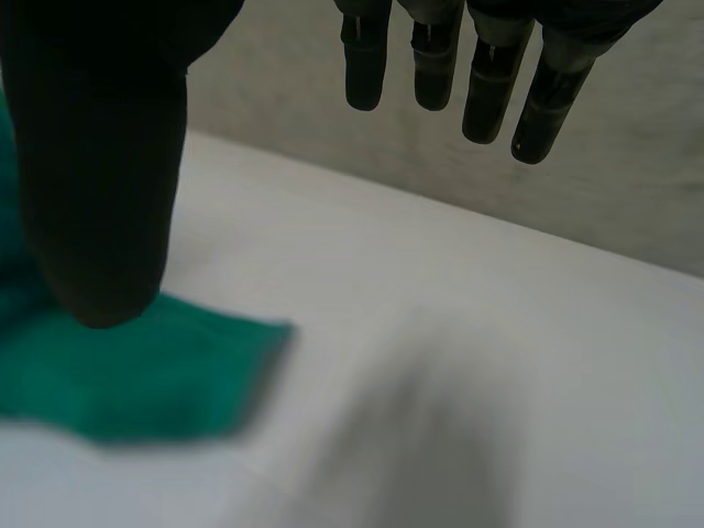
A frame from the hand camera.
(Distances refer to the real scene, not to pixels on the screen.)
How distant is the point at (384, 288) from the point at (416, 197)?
282 mm
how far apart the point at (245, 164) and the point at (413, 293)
414 mm
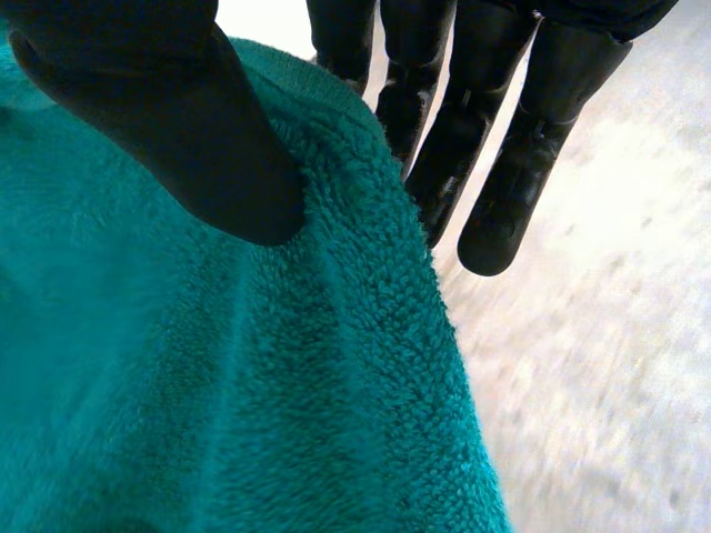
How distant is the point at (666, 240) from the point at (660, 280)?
69 mm
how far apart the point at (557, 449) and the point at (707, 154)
530 mm
